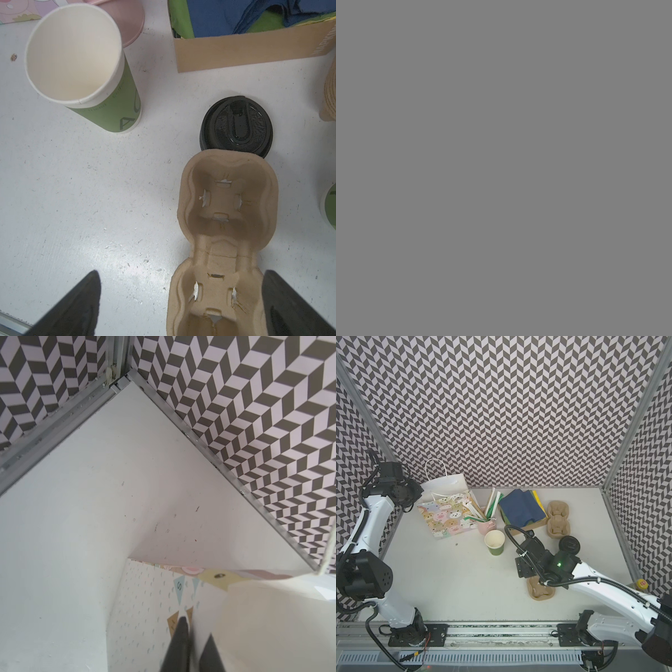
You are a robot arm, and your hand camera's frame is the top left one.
To aim directly at the loose black lid at pixel (236, 127), the end effector must shift, in its own camera frame, up.
The tan cup carrier at pixel (227, 209) lies roughly 15.9 centimeters from the fingertips.
To reach the loose black lid at pixel (236, 127), the hand has to go right.
